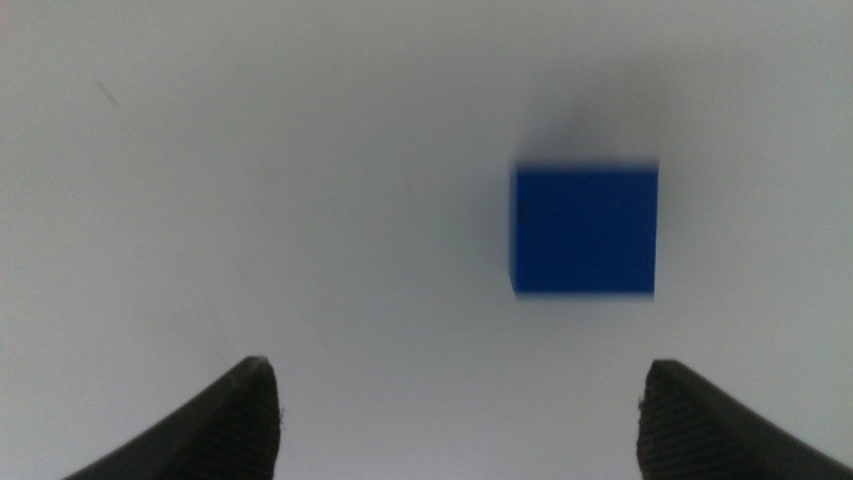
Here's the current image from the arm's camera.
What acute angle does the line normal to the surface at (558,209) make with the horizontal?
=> approximately 84°
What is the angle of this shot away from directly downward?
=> approximately 10°
